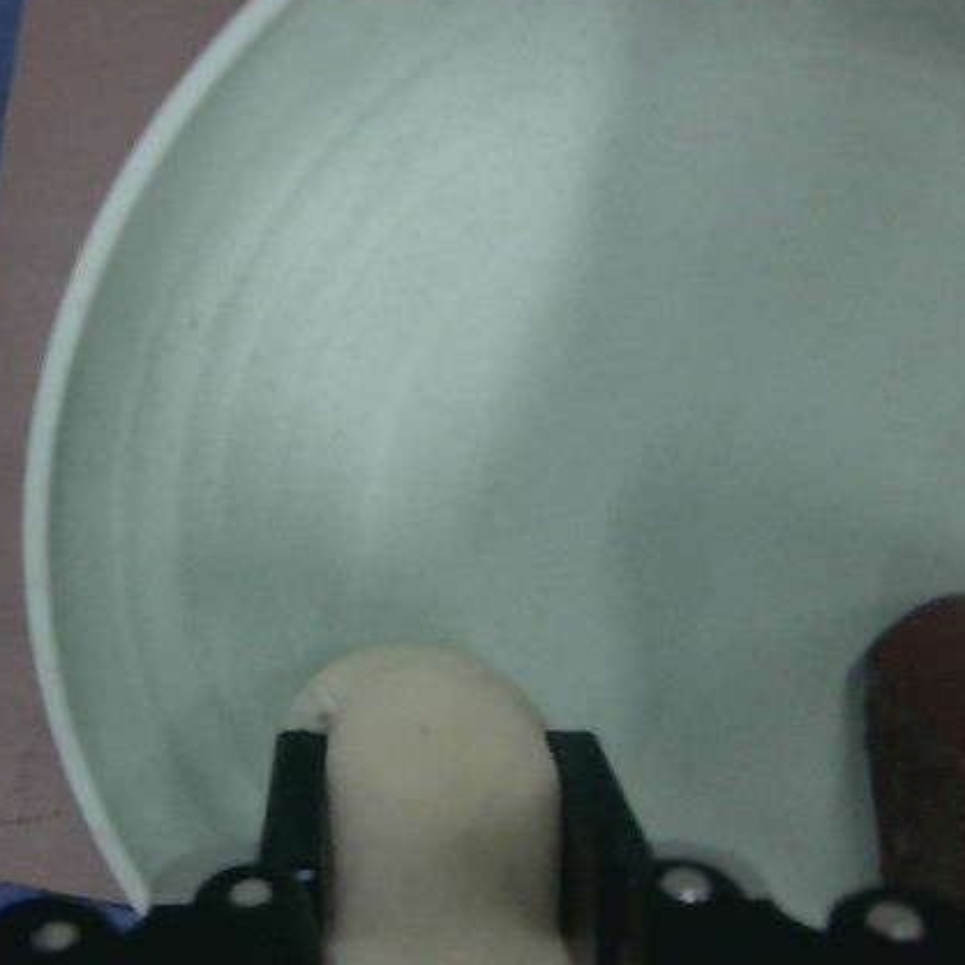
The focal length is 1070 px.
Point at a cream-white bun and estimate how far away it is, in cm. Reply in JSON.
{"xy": [439, 783], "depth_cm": 13.5}
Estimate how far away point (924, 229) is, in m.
0.150
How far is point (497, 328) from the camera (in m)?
0.155
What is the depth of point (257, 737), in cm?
16.5
